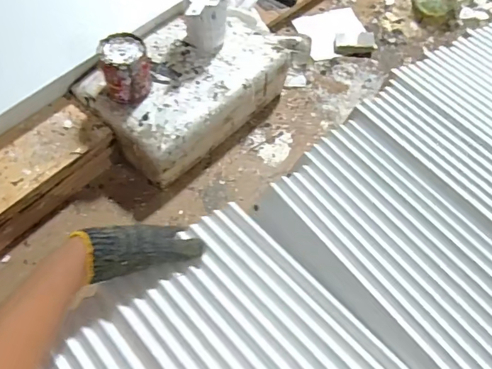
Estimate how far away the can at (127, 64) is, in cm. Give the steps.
Endpoints: (124, 32), (124, 104)
Real size ≈ 10.1 cm
Apparent size = 104 - 32 = 72 px
Focal length ≈ 460 px
Depth = focal length · real size / apparent size = 460 · 10.1 / 72 = 64.5 cm
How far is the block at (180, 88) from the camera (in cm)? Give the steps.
Endpoints: (117, 141), (262, 23)
Real size ≈ 29.6 cm
Apparent size = √((262 - 117)² + (141 - 23)²) = 187 px
Depth = focal length · real size / apparent size = 460 · 29.6 / 187 = 72.8 cm
